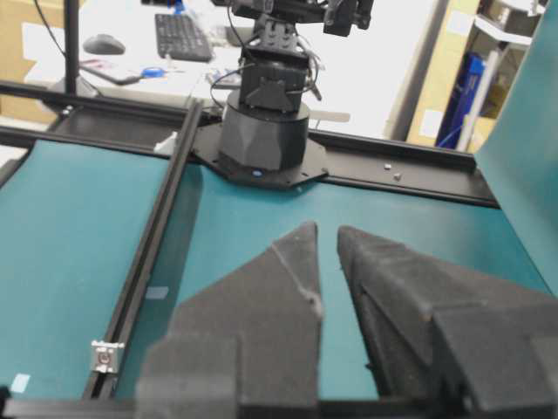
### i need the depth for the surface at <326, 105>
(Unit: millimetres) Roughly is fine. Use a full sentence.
In this image, the depth of the surface at <326, 105> is roughly 1204mm.

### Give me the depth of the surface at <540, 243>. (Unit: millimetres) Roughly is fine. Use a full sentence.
The camera sees the surface at <540, 243> at a depth of 730mm.

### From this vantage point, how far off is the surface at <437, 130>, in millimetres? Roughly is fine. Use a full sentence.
The range from the camera to the surface at <437, 130> is 2381mm.

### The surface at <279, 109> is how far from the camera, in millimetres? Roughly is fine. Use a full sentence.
Relative to the camera, the surface at <279, 109> sits at a depth of 773mm.

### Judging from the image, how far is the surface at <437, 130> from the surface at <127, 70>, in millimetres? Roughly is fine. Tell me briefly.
Straight-line distance, the surface at <437, 130> to the surface at <127, 70>: 1582mm.

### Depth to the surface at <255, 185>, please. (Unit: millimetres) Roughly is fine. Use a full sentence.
Measured from the camera, the surface at <255, 185> is 783mm away.

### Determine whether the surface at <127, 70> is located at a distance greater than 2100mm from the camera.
no

